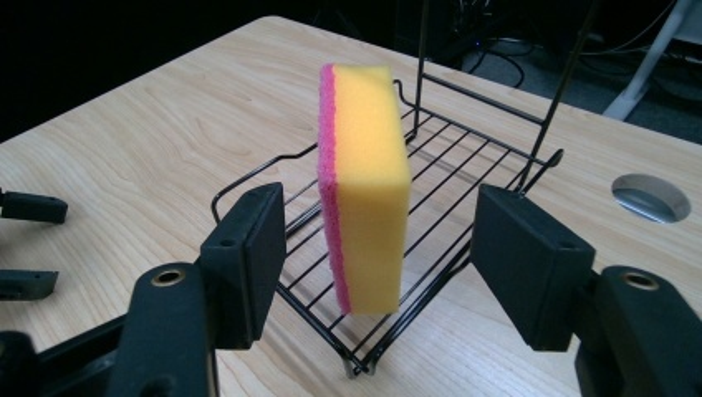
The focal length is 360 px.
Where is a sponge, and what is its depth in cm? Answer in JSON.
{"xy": [365, 176], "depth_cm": 11.1}
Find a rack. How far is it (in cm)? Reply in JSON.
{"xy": [461, 159], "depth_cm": 31.5}
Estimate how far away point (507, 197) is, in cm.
9.2
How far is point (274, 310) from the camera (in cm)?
23.6
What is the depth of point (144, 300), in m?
0.060
